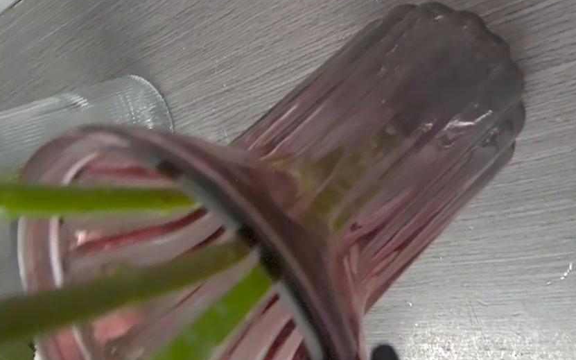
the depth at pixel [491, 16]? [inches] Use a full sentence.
Pixel [491, 16] appears at a camera distance of 9.5 in.
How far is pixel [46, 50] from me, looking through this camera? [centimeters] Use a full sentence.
Pixel [46, 50] is at a depth of 50.3 cm.
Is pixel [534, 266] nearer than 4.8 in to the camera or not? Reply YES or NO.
NO.
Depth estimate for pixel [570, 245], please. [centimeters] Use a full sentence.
From the lens, pixel [570, 245] is about 25.5 cm away.
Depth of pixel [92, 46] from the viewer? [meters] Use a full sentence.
Looking through the camera, pixel [92, 46] is about 0.457 m away.
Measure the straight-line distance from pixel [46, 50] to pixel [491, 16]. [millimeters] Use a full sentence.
Taking depth into account, pixel [46, 50] and pixel [491, 16] are 446 mm apart.
